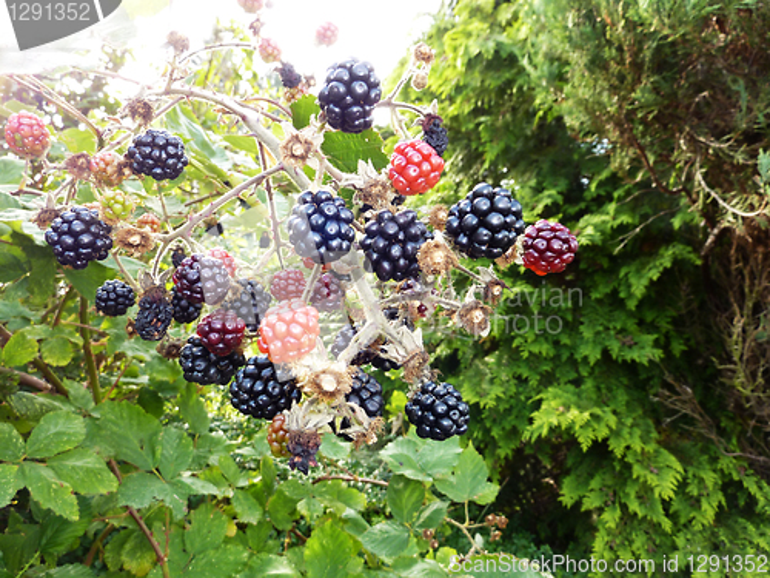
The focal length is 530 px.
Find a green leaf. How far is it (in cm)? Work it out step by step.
Pixel: (422, 457)
Edges: (382, 457), (459, 457)
Apparent size = 459 - 382 = 77 px
Physical size ≈ 3.9 cm
Depth = focal length * physical size / apparent size = 530 * 3.9 / 77 = 26.8 cm
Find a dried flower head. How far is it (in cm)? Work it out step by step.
Pixel: (328, 383)
Edges: (302, 387), (351, 378)
Apparent size = sqrt((351 - 302)^2 + (387 - 378)^2) = 50 px
Physical size ≈ 1.3 cm
Depth = focal length * physical size / apparent size = 530 * 1.3 / 50 = 13.8 cm
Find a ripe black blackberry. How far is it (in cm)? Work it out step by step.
Pixel: (485, 222)
Edges: (455, 242), (518, 202)
Apparent size = sqrt((518 - 455)^2 + (242 - 202)^2) = 75 px
Physical size ≈ 2.2 cm
Depth = focal length * physical size / apparent size = 530 * 2.2 / 75 = 15.5 cm
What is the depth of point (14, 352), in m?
0.239
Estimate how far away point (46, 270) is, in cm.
22.8
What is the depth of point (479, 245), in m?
0.152
